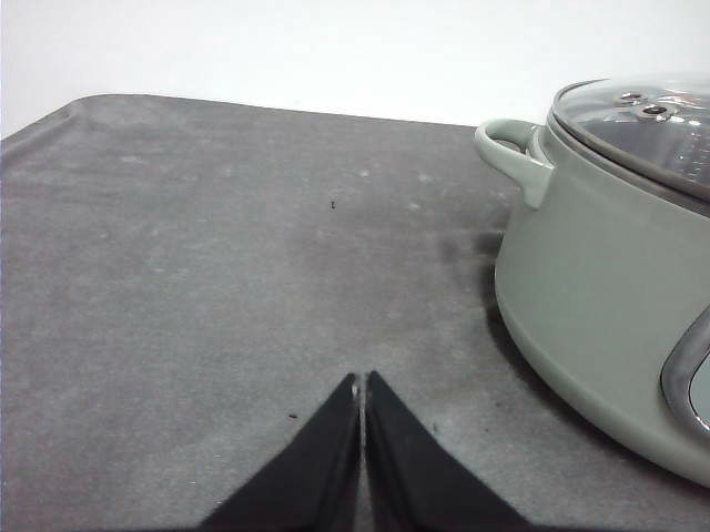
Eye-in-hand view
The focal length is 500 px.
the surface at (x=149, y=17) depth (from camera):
65 cm
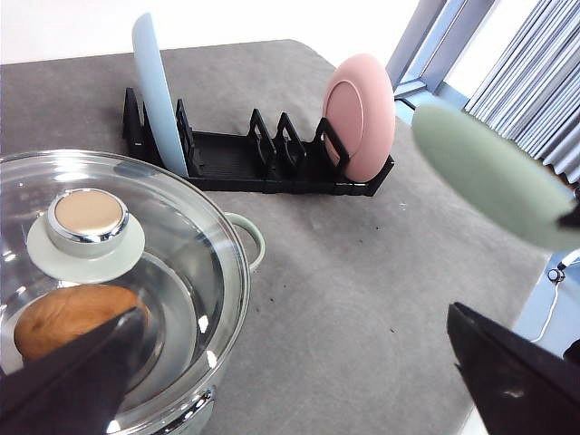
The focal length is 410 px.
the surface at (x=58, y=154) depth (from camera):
35 cm
